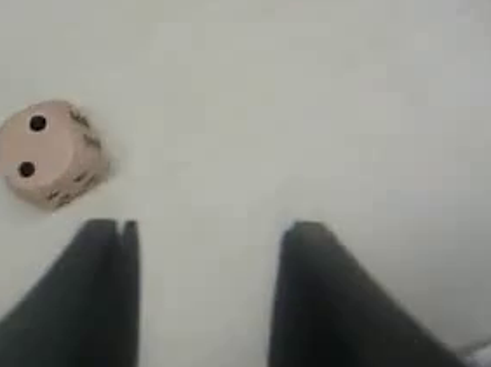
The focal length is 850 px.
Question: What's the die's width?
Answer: 3.4 centimeters.

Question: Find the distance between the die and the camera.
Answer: 28.3 centimeters.

